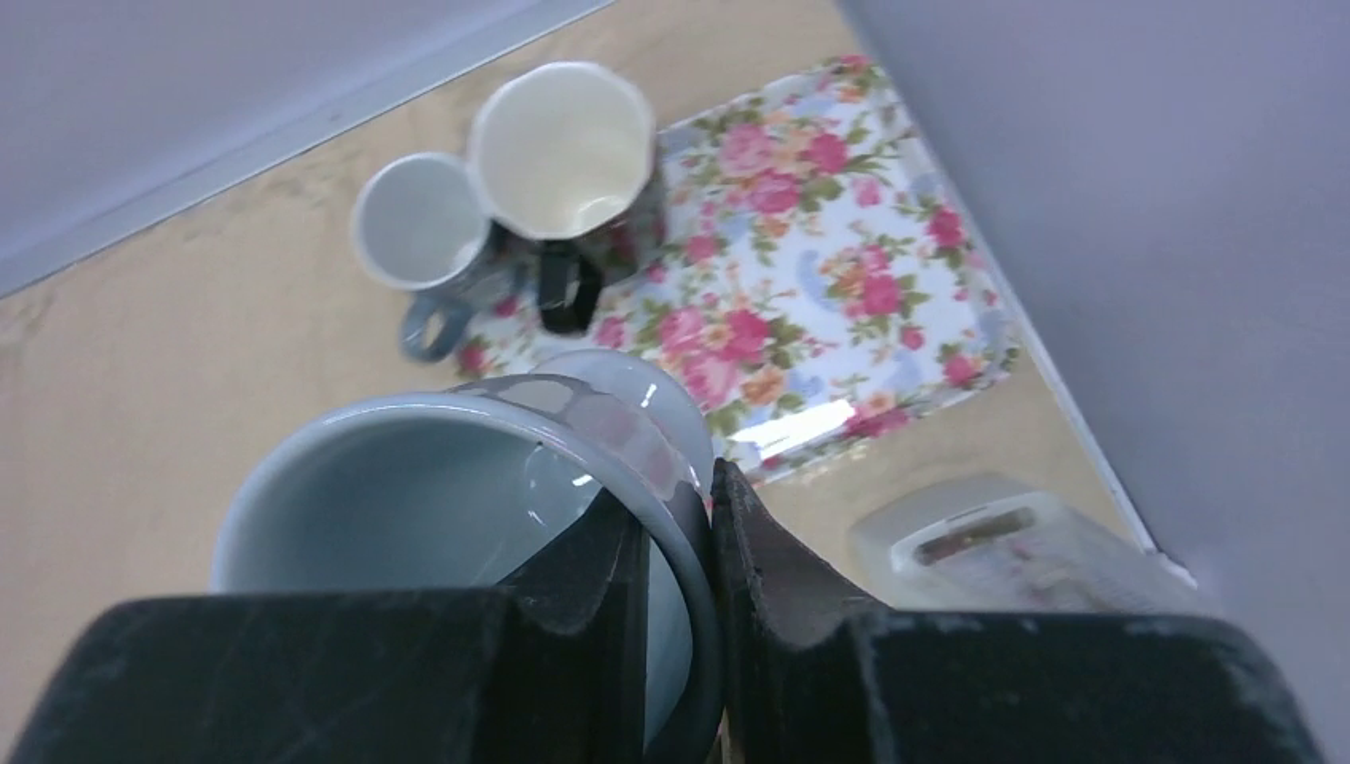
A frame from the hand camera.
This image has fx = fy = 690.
Is the mug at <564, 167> narrow enough for gripper fingers that max out at 0.046 m?
No.

If someone slid the mug over to the floral tray at <812, 306>, would it travel up or down in the frame?
Down.

In the photo, does the mug lie right or left of the floral tray at <812, 306>?
Left.

